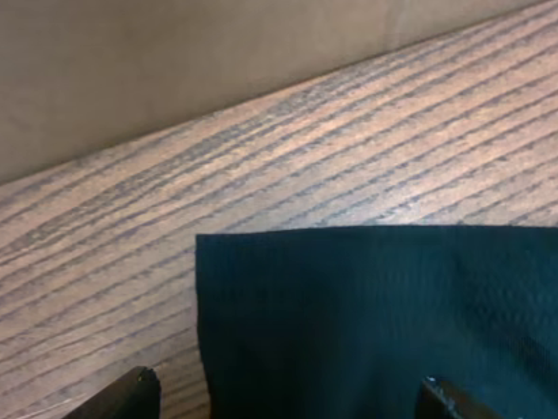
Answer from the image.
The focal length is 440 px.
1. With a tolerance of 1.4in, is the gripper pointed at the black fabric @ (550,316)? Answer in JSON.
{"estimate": false}
